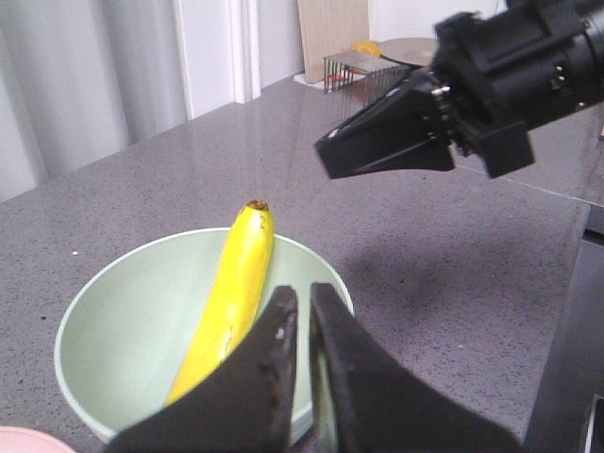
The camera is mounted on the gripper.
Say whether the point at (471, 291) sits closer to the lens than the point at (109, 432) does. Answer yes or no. no
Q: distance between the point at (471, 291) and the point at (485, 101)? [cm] 32.5 centimeters
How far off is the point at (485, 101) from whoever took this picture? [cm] 21.4 centimeters
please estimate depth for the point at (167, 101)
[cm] 76.8 centimeters
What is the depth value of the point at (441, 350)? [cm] 42.5 centimeters
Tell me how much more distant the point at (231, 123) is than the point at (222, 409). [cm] 75.4 centimeters
